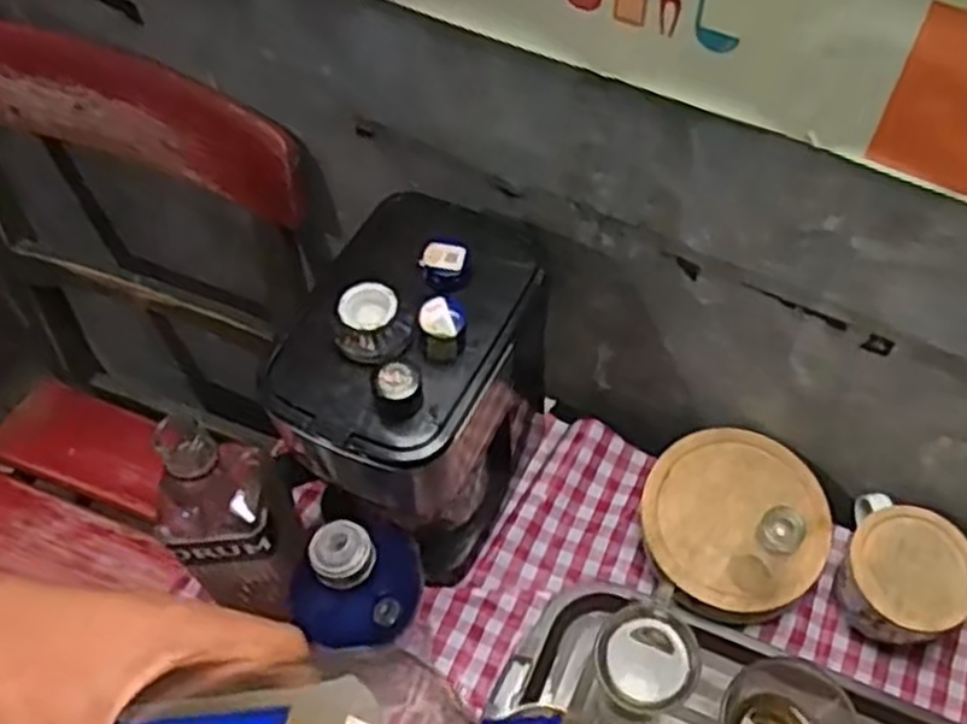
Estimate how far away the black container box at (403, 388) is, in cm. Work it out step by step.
Edges: (515, 228), (350, 501)
True size ~ 24.0 cm
Size in the image = sqrt((515 - 350)**2 + (501 - 228)**2) = 319 px
Focal length ~ 900 px
Depth = focal length * true size / size in the image = 900 * 24.0 / 319 = 67.7 cm
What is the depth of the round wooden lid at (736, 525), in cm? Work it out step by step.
Edges: (736, 428), (736, 624)
True size ~ 16.1 cm
Size in the image = 624 - 428 = 196 px
Depth = focal length * true size / size in the image = 900 * 16.1 / 196 = 73.9 cm
